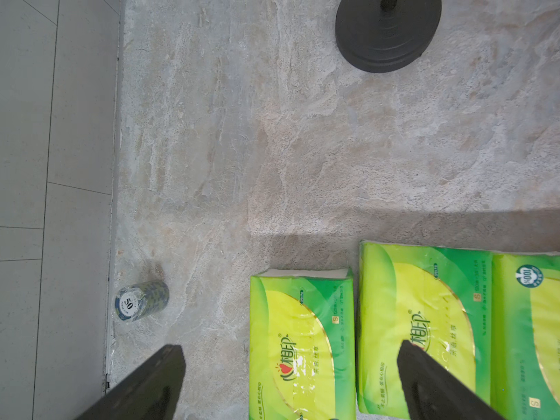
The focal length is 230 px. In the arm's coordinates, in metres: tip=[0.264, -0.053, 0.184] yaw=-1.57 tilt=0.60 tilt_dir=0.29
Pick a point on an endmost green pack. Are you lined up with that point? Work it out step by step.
Endmost green pack: pixel (302, 324)
Going straight down, the gripper lands at: (316, 297)
Gap right in the image ≈ -0.012 m
Gap up in the image ≈ -0.022 m
Image right, in the arm's axes = (cos(yaw), sin(yaw)) = (cos(-1.57), sin(-1.57)) = (0.001, -1.000)
Image up, in the arm's axes = (-sin(yaw), cos(yaw)) = (1.000, 0.001)
Move = gap right * image right + gap up * image up = -0.012 * (0.001, -1.000) + (-0.022) * (1.000, 0.001) = (-0.022, 0.012) m
Target = tip + move = (0.264, -0.053) + (-0.022, 0.012) = (0.242, -0.041) m
Length of the move = sqrt((-0.022)^2 + 0.012^2) = 0.025 m
Lined up (within 0.02 m)? 0.025 >= 0.02, so no
